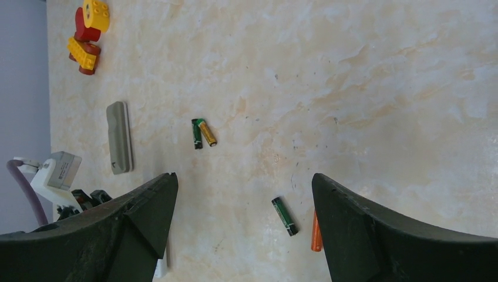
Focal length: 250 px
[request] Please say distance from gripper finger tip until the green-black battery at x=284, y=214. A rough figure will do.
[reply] Approx. 145 millimeters.
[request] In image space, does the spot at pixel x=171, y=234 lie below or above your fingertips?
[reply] Below.
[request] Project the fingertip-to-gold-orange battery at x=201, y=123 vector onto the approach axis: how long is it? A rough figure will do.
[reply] Approx. 164 millimeters.
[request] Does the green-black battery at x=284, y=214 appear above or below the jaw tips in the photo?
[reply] Below.
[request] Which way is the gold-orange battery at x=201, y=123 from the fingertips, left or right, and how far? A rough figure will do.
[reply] 60 millimeters left.
